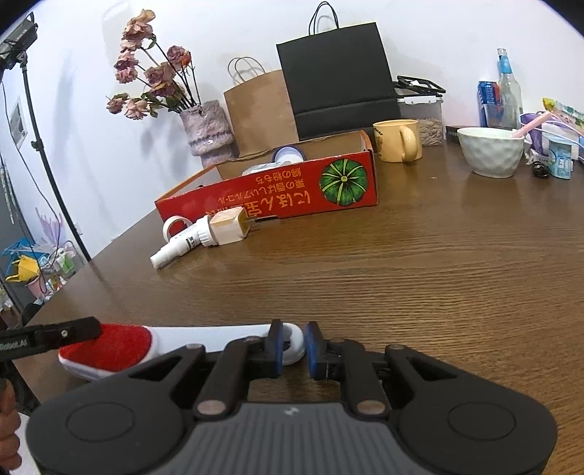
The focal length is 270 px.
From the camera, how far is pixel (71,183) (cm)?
112.5 cm.

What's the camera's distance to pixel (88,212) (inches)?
47.8 in.

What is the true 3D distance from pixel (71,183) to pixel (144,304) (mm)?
1494 mm.

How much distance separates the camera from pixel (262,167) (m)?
0.486 m.

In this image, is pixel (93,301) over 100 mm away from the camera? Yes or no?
Yes.

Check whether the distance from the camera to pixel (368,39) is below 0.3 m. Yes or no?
No.

